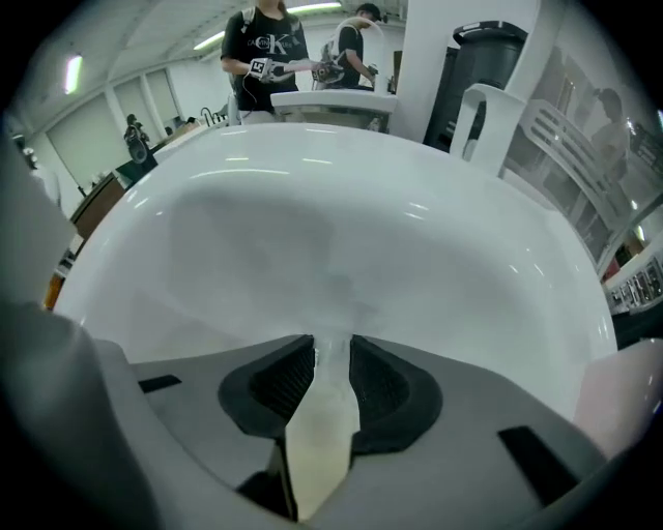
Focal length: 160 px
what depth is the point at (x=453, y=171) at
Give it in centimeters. 8.9 cm
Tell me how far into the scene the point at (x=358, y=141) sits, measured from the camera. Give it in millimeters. 98 mm
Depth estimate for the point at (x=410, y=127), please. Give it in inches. 32.8 in
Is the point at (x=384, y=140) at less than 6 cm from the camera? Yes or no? no
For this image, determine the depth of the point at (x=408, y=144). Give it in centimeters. 10.1 cm
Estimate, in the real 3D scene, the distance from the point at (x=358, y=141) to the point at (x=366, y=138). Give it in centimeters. 0.9 cm
